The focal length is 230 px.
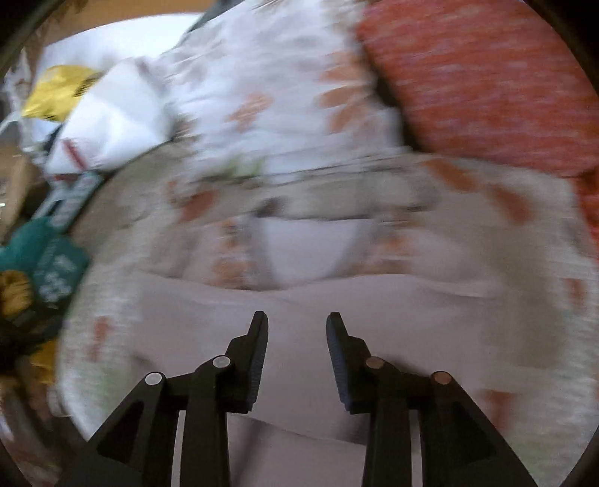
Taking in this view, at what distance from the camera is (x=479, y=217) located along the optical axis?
228 millimetres

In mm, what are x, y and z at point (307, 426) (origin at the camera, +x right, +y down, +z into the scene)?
(9, 140, 153)

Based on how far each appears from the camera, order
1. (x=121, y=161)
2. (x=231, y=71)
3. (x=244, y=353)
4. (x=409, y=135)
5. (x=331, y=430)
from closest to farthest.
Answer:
1. (x=244, y=353)
2. (x=331, y=430)
3. (x=231, y=71)
4. (x=409, y=135)
5. (x=121, y=161)

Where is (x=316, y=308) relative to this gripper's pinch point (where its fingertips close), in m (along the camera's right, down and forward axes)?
(0.018, 0.013, 0.090)

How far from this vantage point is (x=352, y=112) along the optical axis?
28.3cm

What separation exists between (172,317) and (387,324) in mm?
257

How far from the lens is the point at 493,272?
18.8 cm

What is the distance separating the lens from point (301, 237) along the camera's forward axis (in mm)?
283

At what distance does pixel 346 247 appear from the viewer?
251mm

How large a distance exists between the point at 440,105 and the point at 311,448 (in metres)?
0.50

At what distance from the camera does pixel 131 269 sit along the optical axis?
33.7 cm

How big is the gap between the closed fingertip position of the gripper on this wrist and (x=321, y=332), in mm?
84

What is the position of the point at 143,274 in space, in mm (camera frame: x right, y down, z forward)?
(-256, 29, 323)

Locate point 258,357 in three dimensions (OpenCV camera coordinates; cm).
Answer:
(-1.6, 4.4, 9.3)

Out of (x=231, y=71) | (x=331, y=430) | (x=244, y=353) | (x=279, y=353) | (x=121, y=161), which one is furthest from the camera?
(x=121, y=161)

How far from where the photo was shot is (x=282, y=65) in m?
0.25

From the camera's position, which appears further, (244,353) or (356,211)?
(356,211)

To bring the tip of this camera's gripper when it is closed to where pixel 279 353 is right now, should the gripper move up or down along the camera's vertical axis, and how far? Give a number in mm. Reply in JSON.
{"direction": "down", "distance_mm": 53}

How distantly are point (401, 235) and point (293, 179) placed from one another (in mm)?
199

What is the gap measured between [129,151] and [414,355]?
2.540 ft

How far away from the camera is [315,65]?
24.5 cm

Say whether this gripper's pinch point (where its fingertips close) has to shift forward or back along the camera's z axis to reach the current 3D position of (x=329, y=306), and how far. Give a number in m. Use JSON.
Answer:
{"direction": "forward", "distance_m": 0.087}

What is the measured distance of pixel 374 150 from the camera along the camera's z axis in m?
0.33

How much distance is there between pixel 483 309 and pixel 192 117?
548 mm

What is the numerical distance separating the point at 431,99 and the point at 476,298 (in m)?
0.34

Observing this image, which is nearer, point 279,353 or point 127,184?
point 279,353

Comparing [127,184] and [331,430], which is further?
[127,184]
